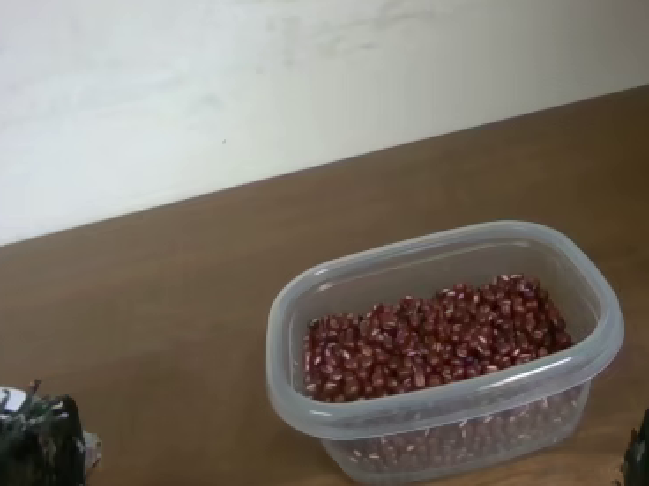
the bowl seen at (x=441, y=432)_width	6.1in
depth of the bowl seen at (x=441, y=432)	9.7in
